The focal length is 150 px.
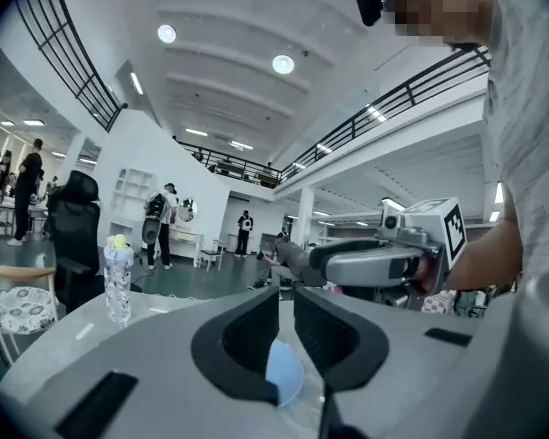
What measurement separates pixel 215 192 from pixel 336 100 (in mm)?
4213

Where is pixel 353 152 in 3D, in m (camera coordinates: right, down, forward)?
(1.324, -1.135, 2.211)

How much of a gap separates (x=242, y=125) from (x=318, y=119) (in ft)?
13.190

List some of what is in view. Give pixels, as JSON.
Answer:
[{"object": "plate", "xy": [283, 373]}]

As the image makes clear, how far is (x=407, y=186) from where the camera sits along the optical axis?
2650mm

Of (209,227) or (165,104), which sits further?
(165,104)

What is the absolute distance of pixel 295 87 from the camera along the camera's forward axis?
4234mm

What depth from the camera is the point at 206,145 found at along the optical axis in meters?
7.878

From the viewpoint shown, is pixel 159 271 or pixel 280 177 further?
pixel 280 177

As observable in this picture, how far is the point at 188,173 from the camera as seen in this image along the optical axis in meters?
3.452

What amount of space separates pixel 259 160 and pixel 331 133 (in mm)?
6269

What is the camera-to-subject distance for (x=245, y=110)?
5.536 meters

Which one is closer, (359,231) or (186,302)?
(186,302)

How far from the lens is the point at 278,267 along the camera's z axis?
7.545 ft

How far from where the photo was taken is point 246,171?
19.619 feet

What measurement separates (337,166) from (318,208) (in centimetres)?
294.9

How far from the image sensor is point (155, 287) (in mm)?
1832

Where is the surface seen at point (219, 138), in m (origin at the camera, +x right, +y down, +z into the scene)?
(-3.069, -4.405, 7.465)
